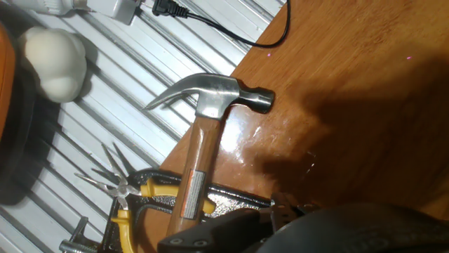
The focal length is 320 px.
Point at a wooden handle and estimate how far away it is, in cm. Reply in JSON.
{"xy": [201, 154], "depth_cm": 35.5}
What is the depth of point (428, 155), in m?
0.374
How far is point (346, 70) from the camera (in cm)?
37.9
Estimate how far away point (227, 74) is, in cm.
39.4
